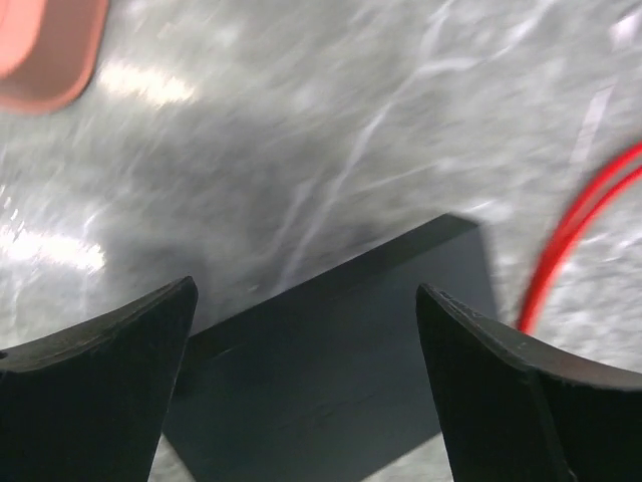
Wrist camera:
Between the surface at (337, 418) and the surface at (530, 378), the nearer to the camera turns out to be the surface at (530, 378).
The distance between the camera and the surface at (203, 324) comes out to 17.1 centimeters.
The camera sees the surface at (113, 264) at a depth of 15.3 centimeters.
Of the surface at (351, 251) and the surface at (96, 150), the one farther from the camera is the surface at (351, 251).
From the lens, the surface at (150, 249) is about 15.6 centimeters away.
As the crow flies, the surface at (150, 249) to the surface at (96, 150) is 4.1 centimeters.
